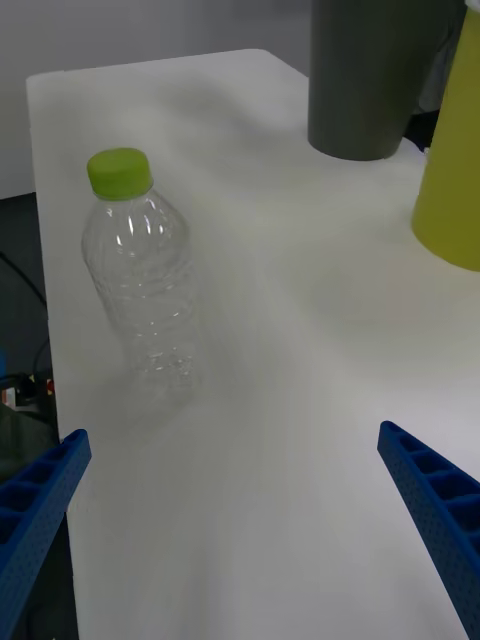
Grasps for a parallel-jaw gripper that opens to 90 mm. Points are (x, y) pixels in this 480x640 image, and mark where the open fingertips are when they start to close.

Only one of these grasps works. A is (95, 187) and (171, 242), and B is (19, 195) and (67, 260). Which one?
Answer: A

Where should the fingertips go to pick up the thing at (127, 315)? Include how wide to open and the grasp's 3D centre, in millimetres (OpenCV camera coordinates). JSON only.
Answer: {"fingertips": [[59, 206], [196, 229]], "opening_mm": 82, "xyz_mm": [-60, -58, 214]}

